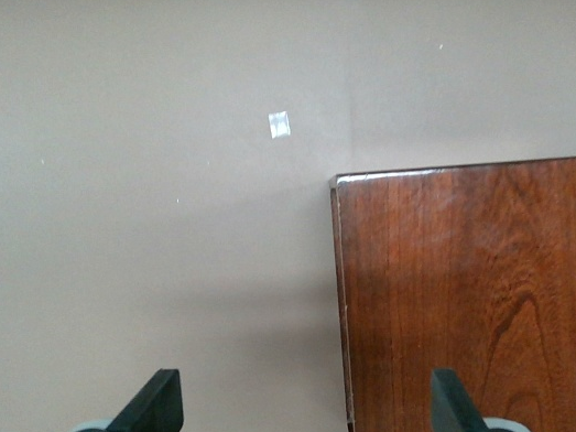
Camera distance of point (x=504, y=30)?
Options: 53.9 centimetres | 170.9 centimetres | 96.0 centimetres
53.9 centimetres
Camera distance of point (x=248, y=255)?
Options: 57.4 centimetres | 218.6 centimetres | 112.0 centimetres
57.4 centimetres
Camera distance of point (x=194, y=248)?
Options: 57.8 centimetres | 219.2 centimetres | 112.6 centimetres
57.8 centimetres
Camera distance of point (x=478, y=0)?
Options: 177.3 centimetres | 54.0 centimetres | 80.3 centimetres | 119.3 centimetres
54.0 centimetres
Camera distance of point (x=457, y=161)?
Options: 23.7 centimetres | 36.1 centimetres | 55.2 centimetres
55.2 centimetres
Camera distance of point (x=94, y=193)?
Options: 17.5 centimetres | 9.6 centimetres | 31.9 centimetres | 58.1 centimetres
58.1 centimetres
